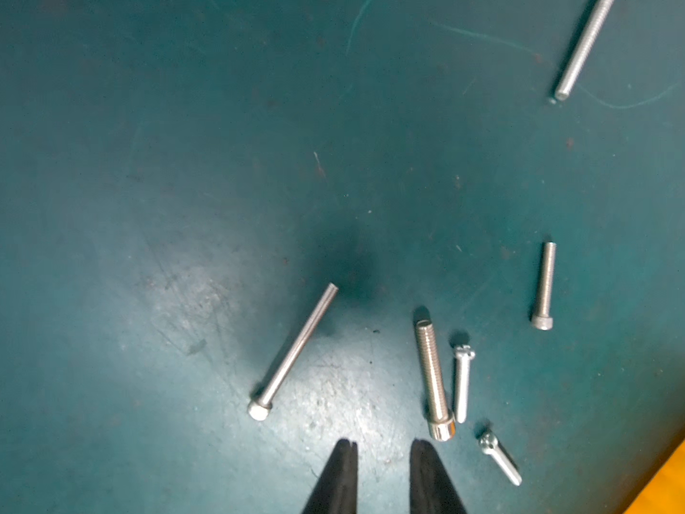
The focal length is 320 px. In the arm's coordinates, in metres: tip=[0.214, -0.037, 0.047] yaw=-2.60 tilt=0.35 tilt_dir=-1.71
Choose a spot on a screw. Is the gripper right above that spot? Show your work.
Screw: pixel (439, 417)
Going straight down, the gripper lands at: (365, 390)
Offset right in the picture ≈ 0.032 m
Offset up in the picture ≈ -0.013 m
Picture right, in the arm's axes = (cos(yaw), sin(yaw)) = (cos(-2.60), sin(-2.60)) = (-0.857, -0.516)
Picture up, in the arm's axes = (-sin(yaw), cos(yaw)) = (0.516, -0.857)
Move = offset right × picture right + offset up × picture up = 0.032 × (-0.857, -0.516) + (-0.013) × (0.516, -0.857) = (-0.034, -0.005) m
Target = tip + move = (0.214, -0.037) + (-0.034, -0.005) = (0.180, -0.042) m
Length of the move = √((-0.034)² + (-0.005)²) = 0.034 m
Lined up (within 0.02 m)? 0.034 ≥ 0.02, so no
